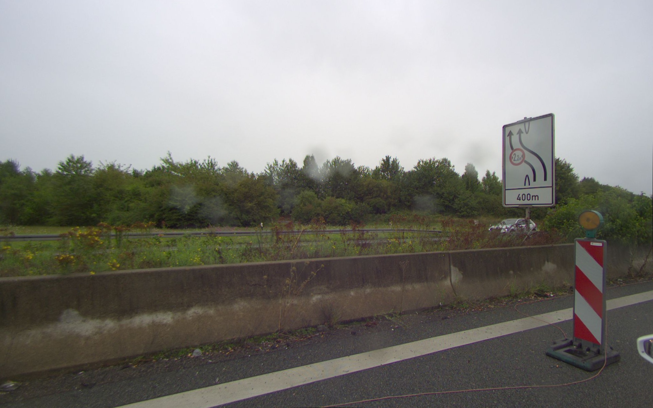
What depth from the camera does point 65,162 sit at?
3500 cm

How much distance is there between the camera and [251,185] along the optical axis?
3604 centimetres

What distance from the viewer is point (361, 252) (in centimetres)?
529

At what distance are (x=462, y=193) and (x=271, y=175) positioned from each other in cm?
3670

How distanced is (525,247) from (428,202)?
5738 cm

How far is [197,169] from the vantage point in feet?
123

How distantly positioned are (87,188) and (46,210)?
18.1 feet

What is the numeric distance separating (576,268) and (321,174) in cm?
6184

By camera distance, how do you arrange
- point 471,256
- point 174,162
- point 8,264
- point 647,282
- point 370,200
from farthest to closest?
1. point 370,200
2. point 174,162
3. point 647,282
4. point 471,256
5. point 8,264

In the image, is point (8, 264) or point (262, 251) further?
point (262, 251)

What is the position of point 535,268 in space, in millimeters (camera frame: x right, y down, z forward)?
(3980, 1147, 6462)

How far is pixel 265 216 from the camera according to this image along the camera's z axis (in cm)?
3731

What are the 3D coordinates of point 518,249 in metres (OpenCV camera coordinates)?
(3.55, 0.77, 6.28)

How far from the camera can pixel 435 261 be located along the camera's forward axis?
522cm

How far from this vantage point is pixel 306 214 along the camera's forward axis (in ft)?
136

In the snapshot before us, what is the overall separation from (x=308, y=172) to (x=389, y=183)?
16.1 meters

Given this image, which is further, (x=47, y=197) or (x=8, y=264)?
(x=47, y=197)

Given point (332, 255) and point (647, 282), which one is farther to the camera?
point (647, 282)

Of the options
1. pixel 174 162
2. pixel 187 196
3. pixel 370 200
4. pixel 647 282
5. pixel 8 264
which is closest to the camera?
pixel 8 264

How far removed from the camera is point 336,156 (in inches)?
2582

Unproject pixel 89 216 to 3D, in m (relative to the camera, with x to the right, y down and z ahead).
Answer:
(-26.11, 0.99, 36.58)

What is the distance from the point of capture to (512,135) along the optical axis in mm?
8309

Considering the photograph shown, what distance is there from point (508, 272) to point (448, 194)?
5791 cm
